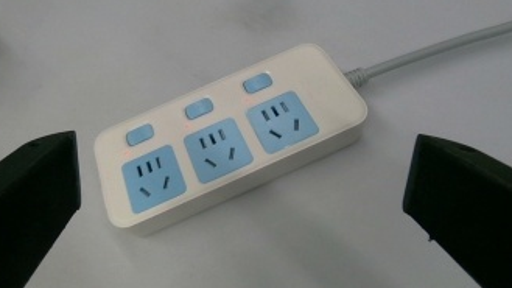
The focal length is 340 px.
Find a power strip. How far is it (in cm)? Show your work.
Location: (182, 158)
Endpoints: (103, 192), (349, 84)
Span in pixels = √((349 - 103)² + (192 - 84)²) = 269 px
True span ≈ 16.4 cm
Depth = focal length × true span / span in pixels = 340 × 16.4 / 269 = 20.7 cm
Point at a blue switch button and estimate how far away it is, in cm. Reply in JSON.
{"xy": [142, 134], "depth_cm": 21.9}
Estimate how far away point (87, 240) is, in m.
0.222
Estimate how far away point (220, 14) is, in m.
0.301
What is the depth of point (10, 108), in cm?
30.0
